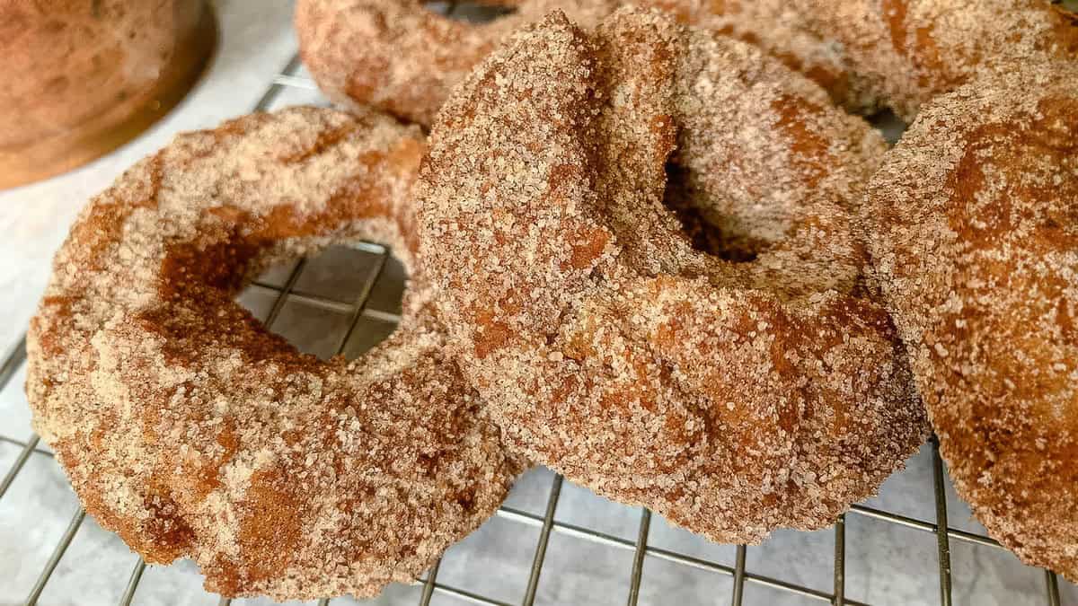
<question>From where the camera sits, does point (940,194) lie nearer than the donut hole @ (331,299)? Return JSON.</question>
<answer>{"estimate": true}</answer>
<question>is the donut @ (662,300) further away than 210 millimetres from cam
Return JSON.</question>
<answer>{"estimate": false}</answer>
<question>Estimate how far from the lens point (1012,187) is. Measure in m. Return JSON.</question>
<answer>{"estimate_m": 0.148}</answer>
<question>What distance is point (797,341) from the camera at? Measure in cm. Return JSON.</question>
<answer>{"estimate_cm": 15.1}</answer>
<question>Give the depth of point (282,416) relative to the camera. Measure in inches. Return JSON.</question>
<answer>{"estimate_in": 6.4}</answer>
